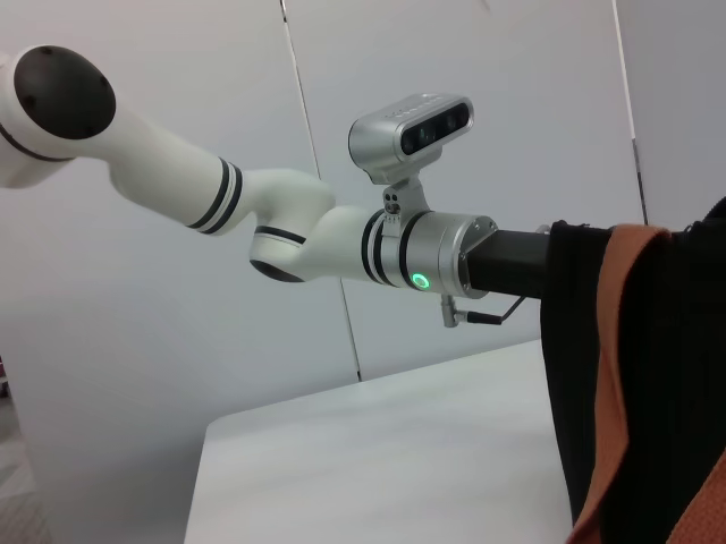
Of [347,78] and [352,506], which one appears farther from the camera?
[347,78]

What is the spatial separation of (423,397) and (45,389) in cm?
44.3

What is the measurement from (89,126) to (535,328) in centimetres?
64.1

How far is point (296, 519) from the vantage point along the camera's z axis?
530mm

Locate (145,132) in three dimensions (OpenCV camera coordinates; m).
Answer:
(-0.157, -0.099, 0.484)

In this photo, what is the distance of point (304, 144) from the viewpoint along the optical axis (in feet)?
2.746

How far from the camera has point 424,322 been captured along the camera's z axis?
2.916 ft

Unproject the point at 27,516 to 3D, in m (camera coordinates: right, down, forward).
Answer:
(-1.172, 0.831, 2.368)

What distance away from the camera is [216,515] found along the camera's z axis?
0.566 meters

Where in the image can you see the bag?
(668, 374)

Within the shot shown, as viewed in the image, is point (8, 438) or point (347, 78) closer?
point (347, 78)

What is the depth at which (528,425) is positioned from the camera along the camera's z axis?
24.63 inches

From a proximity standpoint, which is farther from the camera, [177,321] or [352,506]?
[177,321]

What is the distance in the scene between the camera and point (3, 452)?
312.6 centimetres

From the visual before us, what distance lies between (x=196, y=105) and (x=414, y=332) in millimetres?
386

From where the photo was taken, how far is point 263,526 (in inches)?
20.84

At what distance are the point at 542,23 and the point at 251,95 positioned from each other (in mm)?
376

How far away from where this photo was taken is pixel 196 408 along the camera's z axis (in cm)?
84.5
